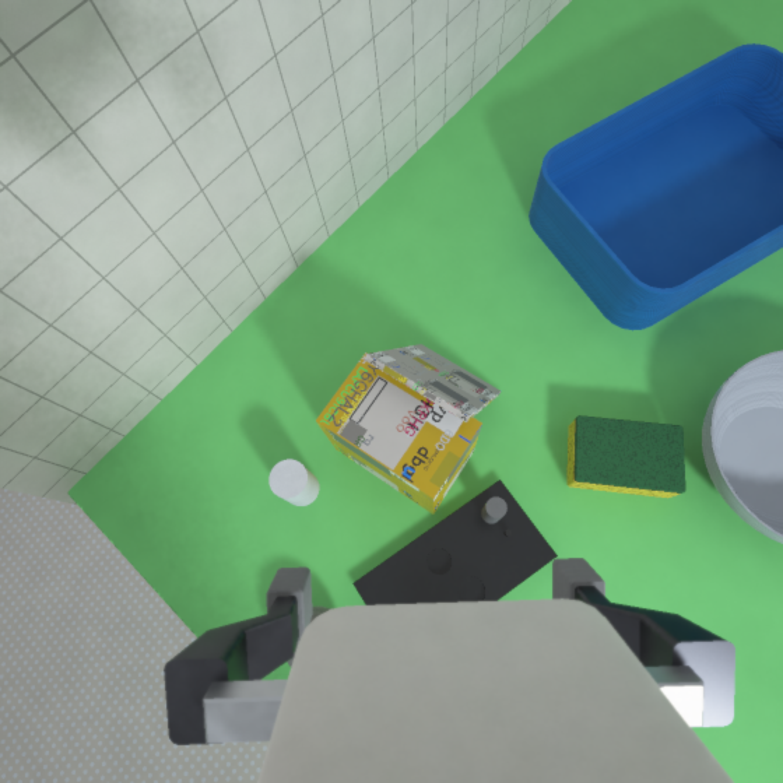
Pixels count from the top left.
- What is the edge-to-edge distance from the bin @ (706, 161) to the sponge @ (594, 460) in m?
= 0.110
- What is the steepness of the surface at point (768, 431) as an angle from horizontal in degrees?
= 0
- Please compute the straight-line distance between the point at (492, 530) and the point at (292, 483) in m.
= 0.190
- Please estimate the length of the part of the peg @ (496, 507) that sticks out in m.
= 0.046
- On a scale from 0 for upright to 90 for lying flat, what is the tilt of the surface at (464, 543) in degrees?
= 90
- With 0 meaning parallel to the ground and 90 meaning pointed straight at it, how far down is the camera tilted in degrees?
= 71
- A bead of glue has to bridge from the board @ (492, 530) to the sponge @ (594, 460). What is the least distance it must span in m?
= 0.050
